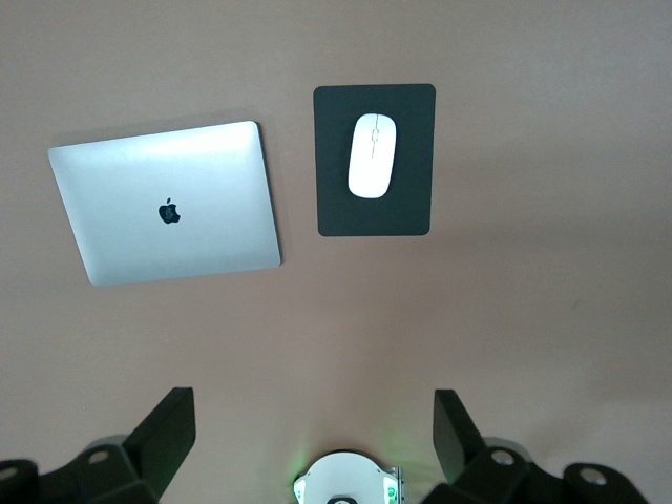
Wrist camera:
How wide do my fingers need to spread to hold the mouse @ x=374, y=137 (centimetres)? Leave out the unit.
5.8
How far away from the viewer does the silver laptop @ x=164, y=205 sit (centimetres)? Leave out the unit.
59.0
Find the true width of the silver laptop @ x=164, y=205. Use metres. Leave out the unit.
0.211
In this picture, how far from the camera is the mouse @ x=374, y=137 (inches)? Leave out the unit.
21.1
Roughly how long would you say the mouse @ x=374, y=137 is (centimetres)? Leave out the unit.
11.1
